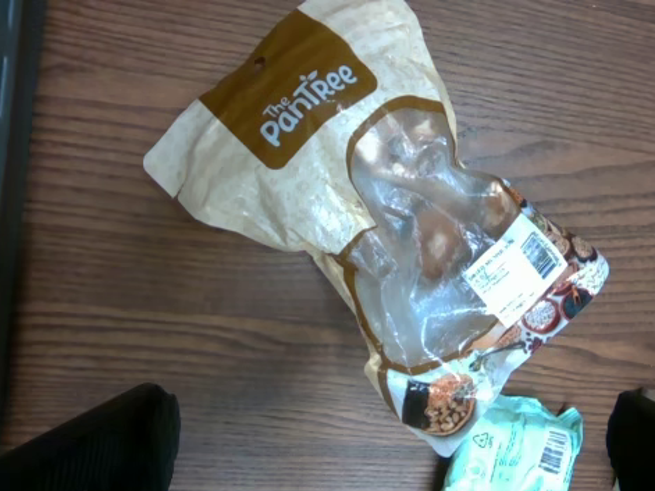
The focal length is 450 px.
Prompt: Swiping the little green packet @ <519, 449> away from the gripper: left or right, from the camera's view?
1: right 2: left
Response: 1

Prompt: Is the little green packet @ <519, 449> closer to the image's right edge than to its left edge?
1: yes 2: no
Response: 1

